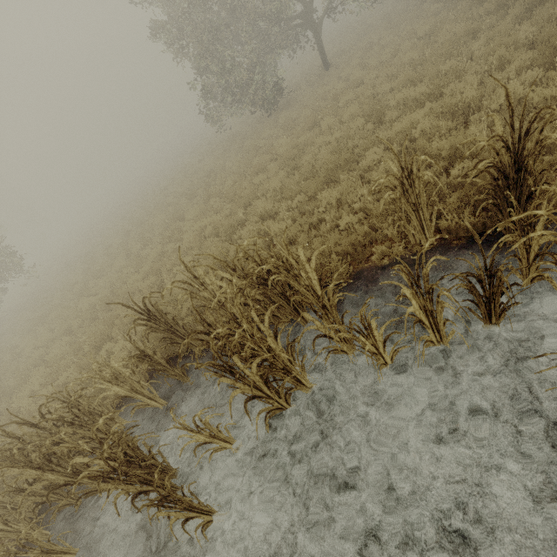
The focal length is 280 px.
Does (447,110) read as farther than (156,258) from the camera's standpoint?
No

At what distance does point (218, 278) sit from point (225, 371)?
434 cm

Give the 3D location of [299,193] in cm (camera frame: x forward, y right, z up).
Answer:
(825, 63, 251)

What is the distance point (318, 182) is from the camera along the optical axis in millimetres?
7074

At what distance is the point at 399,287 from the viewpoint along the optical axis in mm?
4359

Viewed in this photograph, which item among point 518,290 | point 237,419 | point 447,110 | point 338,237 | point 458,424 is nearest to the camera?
point 458,424

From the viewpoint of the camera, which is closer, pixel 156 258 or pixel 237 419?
pixel 237 419

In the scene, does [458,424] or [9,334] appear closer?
[458,424]

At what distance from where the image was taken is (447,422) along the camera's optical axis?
302 centimetres

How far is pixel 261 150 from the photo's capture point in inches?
504

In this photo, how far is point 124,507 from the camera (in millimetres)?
4492

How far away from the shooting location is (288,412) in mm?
4074

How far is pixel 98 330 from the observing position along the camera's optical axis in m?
9.25

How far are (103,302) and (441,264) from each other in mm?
10905

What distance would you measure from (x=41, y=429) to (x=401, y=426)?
19.3 feet

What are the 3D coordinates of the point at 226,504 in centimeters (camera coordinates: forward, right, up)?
(370, -69, -300)

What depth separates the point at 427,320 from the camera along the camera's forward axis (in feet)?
10.2

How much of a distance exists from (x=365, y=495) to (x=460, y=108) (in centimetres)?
743

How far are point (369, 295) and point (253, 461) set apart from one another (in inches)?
119

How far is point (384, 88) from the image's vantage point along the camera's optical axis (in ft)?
31.4

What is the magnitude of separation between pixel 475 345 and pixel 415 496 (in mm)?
1783

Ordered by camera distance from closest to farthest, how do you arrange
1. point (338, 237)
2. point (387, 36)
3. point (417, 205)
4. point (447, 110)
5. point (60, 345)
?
point (417, 205) → point (338, 237) → point (447, 110) → point (60, 345) → point (387, 36)

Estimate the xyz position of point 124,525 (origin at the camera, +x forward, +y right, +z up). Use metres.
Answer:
(4.29, -2.36, -3.80)
